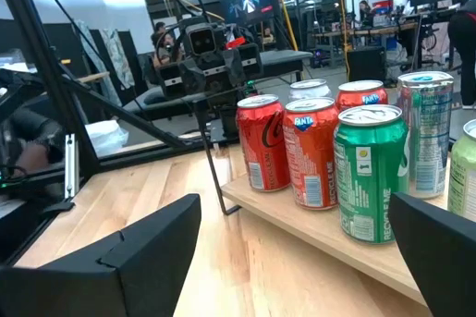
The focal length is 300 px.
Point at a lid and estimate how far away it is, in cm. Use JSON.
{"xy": [370, 115], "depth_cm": 25.9}
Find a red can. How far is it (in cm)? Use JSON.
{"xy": [259, 115], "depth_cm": 37.0}
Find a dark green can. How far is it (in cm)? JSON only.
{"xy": [372, 135], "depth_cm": 24.8}
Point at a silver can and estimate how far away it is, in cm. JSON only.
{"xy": [425, 87], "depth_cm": 29.7}
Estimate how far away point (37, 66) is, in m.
0.609
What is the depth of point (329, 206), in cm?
35.3
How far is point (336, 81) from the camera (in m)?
3.693
